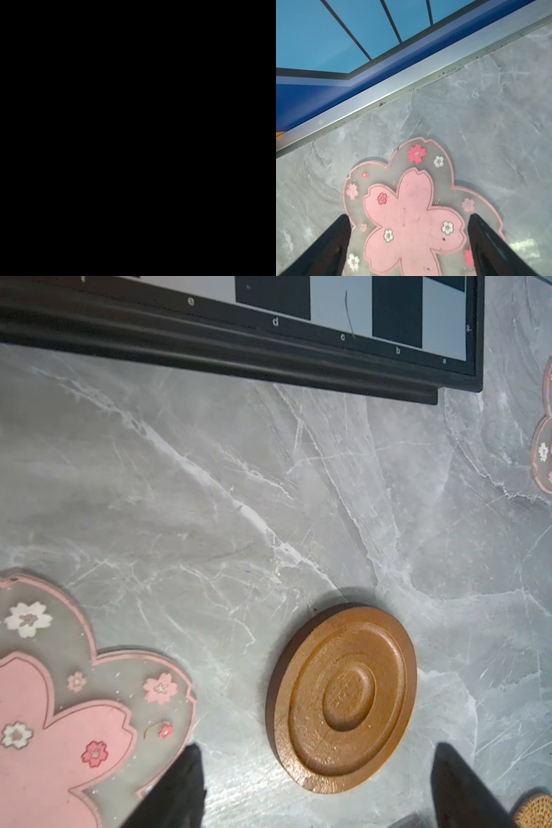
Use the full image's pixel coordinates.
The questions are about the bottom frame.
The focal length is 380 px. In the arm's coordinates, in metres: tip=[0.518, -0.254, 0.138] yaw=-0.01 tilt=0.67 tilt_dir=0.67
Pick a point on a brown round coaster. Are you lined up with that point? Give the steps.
Brown round coaster: at (342, 698)
Spot straight below the gripper: (191, 643)
Gap right in the picture ≈ 0.091 m
Gap up in the picture ≈ -0.047 m
Picture right, in the arm's axes = (cos(yaw), sin(yaw)) = (cos(-0.01), sin(-0.01)) = (1.000, -0.010)
Picture up, in the arm's axes = (-sin(yaw), cos(yaw)) = (0.010, 1.000)
Move = gap right × picture right + gap up × picture up = 0.091 × (1.000, -0.010) + (-0.047) × (0.010, 1.000) = (0.091, -0.048) m
Target = tip + move = (0.518, -0.254) + (0.091, -0.048) = (0.609, -0.302) m
Length of the move = √(0.091² + (-0.048)²) = 0.103 m
Lined up (within 0.02 m)? 0.103 ≥ 0.02, so no
